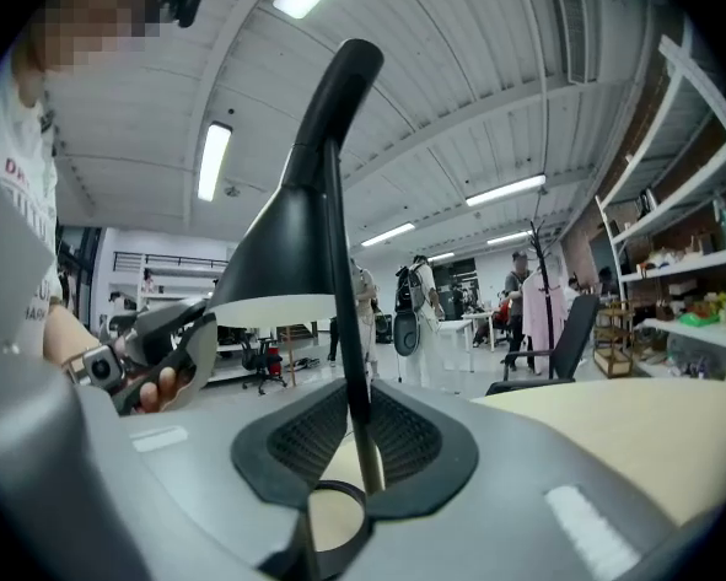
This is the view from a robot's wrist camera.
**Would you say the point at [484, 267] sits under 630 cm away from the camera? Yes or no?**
yes

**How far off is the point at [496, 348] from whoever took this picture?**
~323 cm

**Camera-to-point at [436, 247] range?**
~513 cm

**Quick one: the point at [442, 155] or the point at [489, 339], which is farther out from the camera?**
the point at [489, 339]

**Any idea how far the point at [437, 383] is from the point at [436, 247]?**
~426 cm

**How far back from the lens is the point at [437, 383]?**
~179 cm

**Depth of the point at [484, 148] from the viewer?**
~178 cm

